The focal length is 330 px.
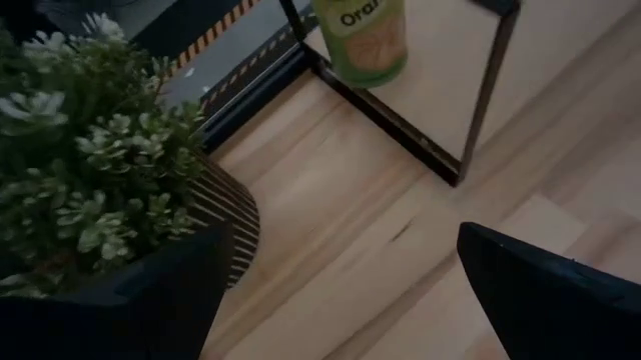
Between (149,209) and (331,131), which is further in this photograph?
(331,131)

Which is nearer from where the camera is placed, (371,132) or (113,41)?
(113,41)

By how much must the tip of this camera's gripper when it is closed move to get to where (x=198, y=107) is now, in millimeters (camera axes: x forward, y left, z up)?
(69, 78, 61)

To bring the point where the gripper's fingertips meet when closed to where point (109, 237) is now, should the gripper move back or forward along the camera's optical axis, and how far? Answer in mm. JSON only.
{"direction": "forward", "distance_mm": 31}

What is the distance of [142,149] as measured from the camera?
15.7 cm

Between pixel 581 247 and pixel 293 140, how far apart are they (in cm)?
25.9

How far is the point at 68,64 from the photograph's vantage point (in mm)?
158

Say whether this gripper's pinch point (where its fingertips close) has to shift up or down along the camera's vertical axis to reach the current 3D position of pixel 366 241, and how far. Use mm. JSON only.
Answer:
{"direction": "down", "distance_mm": 31}

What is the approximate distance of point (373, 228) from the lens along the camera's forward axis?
0.28 metres

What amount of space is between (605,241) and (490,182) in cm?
8.8

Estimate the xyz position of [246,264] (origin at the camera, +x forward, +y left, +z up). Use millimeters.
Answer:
(289, 67, -73)

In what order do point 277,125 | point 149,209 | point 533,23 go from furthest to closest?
point 277,125, point 533,23, point 149,209

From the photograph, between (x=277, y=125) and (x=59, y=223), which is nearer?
(x=59, y=223)

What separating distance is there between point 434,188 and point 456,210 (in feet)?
0.09

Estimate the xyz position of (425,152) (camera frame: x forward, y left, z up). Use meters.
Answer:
(0.274, -0.087, 0.026)

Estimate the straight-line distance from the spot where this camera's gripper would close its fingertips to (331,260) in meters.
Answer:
0.18

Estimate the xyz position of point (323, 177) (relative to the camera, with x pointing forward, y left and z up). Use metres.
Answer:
(0.312, 0.000, 0.006)

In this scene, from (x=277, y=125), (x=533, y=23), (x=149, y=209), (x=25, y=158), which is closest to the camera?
(x=25, y=158)

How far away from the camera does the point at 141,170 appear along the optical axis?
15.8cm

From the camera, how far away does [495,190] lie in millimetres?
269

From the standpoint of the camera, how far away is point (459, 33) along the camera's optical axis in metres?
0.28

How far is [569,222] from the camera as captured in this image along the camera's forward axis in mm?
246

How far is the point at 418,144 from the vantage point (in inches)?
10.79

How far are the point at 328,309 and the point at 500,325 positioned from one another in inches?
7.72

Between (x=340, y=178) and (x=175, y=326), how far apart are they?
244 mm

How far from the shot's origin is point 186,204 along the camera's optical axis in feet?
0.61

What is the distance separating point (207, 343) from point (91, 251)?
6.81 inches
